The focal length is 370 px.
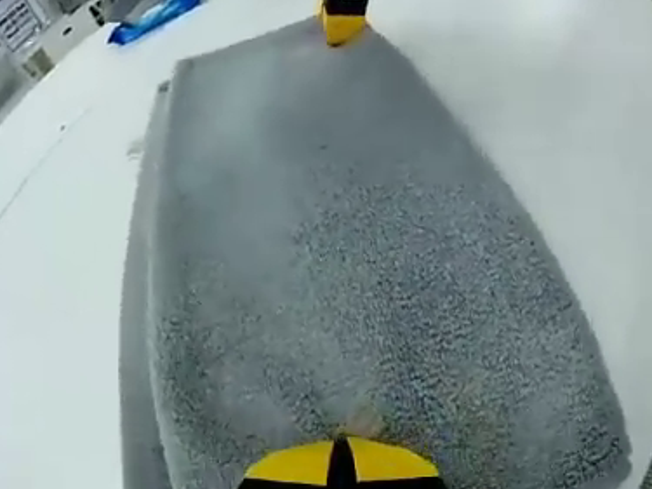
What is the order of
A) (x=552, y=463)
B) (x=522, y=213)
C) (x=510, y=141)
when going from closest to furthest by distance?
(x=552, y=463), (x=522, y=213), (x=510, y=141)

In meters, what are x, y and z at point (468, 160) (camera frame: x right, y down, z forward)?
(0.064, -0.039, 0.157)

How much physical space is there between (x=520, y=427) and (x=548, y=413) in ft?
0.035

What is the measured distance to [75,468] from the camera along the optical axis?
0.135 m

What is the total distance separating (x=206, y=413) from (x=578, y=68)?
306 mm

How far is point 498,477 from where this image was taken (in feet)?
0.294

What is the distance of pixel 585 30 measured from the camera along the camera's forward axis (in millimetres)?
229

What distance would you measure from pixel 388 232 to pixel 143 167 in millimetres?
190

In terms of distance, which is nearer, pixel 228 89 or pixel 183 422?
pixel 183 422

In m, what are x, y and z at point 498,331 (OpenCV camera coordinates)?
(0.059, 0.029, 0.114)

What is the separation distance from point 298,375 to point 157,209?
0.418 feet

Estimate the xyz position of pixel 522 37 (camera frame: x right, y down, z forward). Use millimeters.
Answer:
(152, -171, 232)

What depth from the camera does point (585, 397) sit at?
0.306ft

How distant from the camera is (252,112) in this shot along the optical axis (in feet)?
0.701

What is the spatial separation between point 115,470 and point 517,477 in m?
0.172

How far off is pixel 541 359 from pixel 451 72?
0.627ft

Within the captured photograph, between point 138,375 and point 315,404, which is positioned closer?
point 315,404

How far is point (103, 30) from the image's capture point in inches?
27.98

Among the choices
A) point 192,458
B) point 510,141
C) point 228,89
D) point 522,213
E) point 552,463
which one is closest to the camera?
point 552,463

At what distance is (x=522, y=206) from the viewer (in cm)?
14.5

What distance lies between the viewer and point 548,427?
92 millimetres

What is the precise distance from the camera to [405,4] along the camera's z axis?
0.977 ft

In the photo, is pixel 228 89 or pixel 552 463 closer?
pixel 552 463
